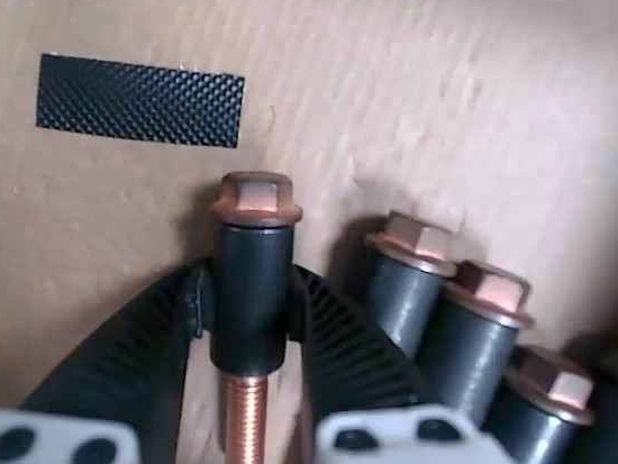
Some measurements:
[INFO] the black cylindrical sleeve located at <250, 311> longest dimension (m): 0.036
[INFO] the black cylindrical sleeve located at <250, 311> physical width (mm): 17
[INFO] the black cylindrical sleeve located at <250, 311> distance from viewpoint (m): 0.116
